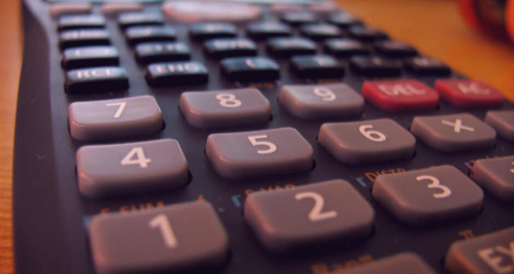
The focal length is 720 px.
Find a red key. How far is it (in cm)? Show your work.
Location: (400, 95)
Edge pixels: (362, 91), (438, 99)
Size in the image = √((438 - 362)² + (99 - 91)²) = 76 px
True size ≈ 1.1 cm
Distance = focal length × true size / size in the image = 720 × 1.1 / 76 = 10.4 cm
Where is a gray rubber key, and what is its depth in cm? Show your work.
Location: (308, 215)
Edge pixels: (246, 219), (373, 210)
Size in the image = √((373 - 246)² + (219 - 210)²) = 127 px
True size ≈ 1.2 cm
Distance = focal length × true size / size in the image = 720 × 1.2 / 127 = 6.8 cm
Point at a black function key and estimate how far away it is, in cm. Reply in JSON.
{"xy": [96, 80], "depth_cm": 9.3}
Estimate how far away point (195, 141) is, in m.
0.085
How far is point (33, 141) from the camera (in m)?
0.081
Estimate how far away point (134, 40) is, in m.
0.111
